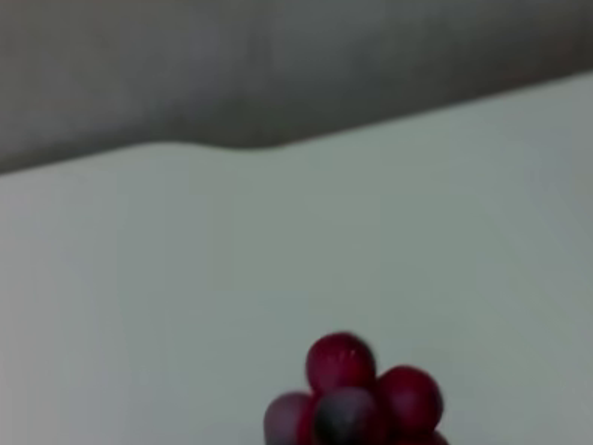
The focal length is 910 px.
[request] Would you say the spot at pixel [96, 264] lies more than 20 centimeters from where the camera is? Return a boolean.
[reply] True
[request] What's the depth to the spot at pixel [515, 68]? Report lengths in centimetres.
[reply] Approximately 43.8 centimeters
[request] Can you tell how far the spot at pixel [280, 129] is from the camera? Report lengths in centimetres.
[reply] Approximately 42.8 centimeters
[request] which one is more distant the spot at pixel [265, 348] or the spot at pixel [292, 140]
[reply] The spot at pixel [292, 140]
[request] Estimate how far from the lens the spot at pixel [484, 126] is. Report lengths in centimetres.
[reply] Approximately 39.5 centimeters
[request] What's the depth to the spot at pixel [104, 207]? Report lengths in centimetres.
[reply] Approximately 37.0 centimeters
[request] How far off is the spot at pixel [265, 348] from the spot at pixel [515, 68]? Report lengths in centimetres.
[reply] Approximately 19.9 centimeters
